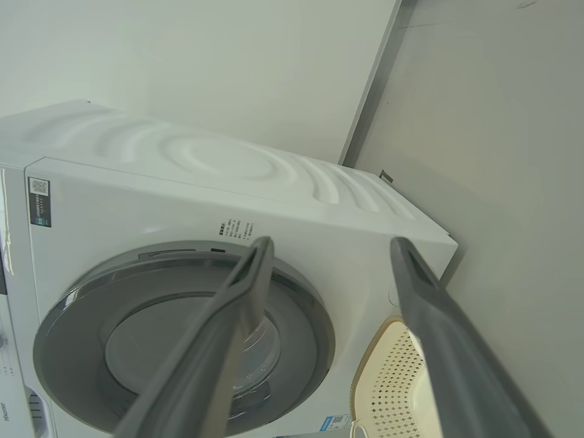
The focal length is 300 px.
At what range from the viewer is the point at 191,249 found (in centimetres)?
39.9

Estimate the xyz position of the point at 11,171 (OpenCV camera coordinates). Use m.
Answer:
(-0.300, -0.051, 0.337)

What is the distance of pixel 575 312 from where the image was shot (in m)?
0.341

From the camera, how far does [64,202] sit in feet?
1.182

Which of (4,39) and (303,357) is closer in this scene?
(303,357)

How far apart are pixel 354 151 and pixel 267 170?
0.536 metres

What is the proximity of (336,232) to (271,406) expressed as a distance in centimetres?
36.7

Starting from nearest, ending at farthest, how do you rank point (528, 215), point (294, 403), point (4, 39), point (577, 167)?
point (577, 167) < point (528, 215) < point (294, 403) < point (4, 39)

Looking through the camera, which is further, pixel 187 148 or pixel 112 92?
pixel 112 92

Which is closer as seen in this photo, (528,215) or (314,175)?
(528,215)

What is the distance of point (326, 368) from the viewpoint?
52.5cm

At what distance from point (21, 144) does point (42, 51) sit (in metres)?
0.505

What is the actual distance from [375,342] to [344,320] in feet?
0.246

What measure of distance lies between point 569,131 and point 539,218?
5.24 inches

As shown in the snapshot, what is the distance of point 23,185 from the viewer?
0.345 metres

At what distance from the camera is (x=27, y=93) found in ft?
2.458

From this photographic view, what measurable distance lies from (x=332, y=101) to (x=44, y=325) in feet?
2.682

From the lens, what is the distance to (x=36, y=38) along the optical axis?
695 millimetres

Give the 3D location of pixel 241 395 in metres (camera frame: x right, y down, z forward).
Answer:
(-0.096, 0.332, 0.577)

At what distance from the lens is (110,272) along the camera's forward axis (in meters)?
0.379

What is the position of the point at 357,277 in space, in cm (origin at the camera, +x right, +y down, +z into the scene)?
(10.6, 9.5, 48.3)

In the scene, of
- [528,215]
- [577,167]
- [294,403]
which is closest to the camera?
[577,167]

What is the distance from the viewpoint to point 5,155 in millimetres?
351
